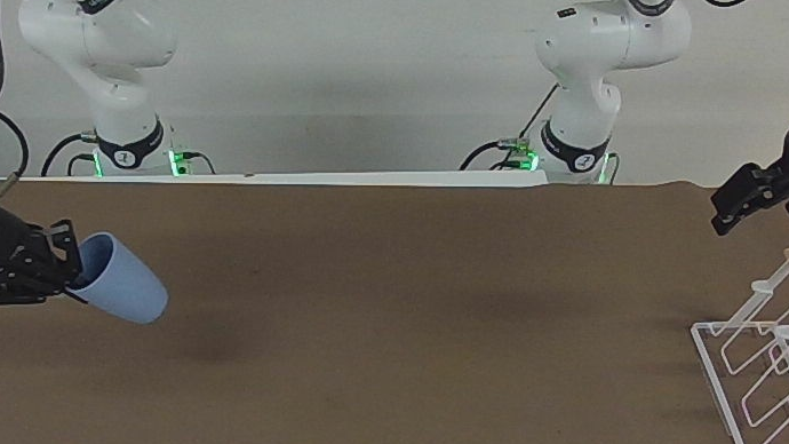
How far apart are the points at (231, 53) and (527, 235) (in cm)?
95.3
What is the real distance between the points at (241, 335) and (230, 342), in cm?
2.0
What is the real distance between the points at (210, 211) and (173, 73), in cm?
74.2
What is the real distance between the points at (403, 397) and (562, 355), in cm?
25.0
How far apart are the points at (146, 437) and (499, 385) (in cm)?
49.8
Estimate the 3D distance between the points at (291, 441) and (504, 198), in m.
0.584
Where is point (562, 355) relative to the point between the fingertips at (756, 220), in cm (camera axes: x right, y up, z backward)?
-12.7, -16.1, -27.5
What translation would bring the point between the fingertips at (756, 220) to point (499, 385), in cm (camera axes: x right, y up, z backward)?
-22.7, -20.2, -24.5
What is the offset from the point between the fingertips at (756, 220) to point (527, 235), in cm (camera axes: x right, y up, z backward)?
-14.2, 3.4, -41.4
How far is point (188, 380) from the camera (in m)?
1.004
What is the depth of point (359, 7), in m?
1.641
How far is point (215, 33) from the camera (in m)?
1.682
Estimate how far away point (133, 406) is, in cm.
97.8
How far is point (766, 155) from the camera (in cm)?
66.4
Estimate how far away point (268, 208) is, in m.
1.206
